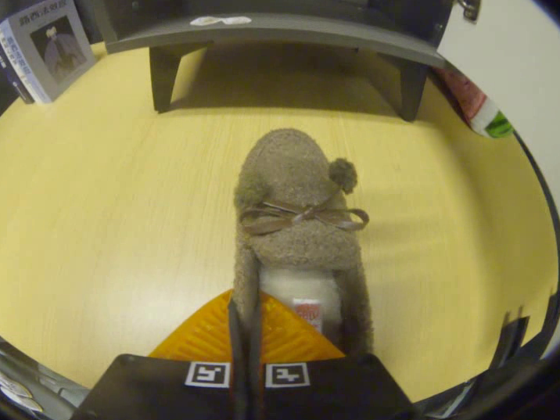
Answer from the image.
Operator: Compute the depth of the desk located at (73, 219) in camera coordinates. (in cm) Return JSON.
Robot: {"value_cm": 19.6}
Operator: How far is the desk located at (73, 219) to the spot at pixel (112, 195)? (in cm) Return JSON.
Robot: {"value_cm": 5.3}
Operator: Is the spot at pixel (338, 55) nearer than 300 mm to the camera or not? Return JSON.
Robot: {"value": false}
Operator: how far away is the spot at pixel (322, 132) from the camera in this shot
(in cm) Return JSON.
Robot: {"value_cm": 26.7}
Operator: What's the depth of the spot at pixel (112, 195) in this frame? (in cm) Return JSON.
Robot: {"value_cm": 21.3}
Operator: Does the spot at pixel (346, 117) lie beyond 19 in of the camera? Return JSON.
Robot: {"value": false}
